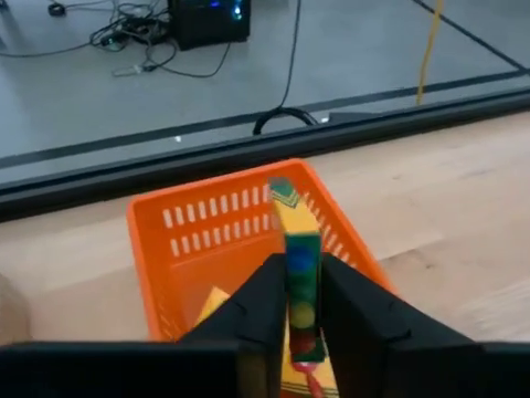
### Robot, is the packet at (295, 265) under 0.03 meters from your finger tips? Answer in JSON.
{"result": true}

